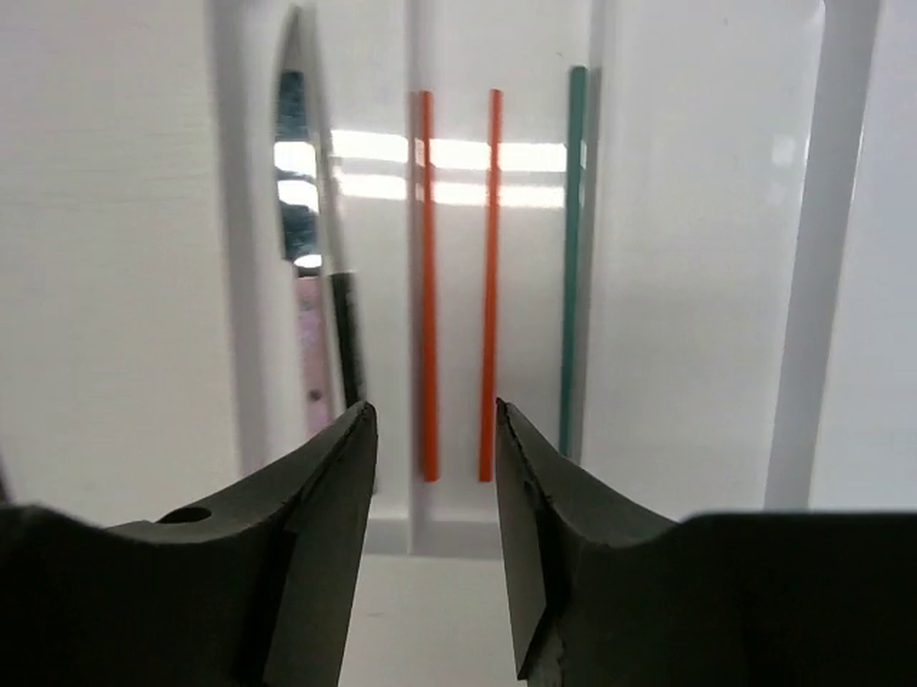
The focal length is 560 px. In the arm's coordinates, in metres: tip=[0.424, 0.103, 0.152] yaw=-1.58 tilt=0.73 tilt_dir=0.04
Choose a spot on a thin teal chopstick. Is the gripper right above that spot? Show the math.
Thin teal chopstick: at (578, 75)
Going straight down, the gripper lands at: (459, 344)
Error right in the picture ≈ 0.053 m
Error up in the picture ≈ 0.125 m
Picture right, in the arm's axes = (cos(yaw), sin(yaw)) = (cos(-1.58), sin(-1.58)) = (-0.009, -1.000)
Picture up, in the arm's axes = (-sin(yaw), cos(yaw)) = (1.000, -0.009)
Move = error right × picture right + error up × picture up = 0.053 × (-0.009, -1.000) + 0.125 × (1.000, -0.009) = (0.125, -0.054) m
New position = tip + move = (0.424, 0.103) + (0.125, -0.054) = (0.549, 0.049) m
Distance to move = √(0.125² + (-0.054)²) = 0.136 m
Lined up (within 0.02 m)? 0.136 ≥ 0.02, so no
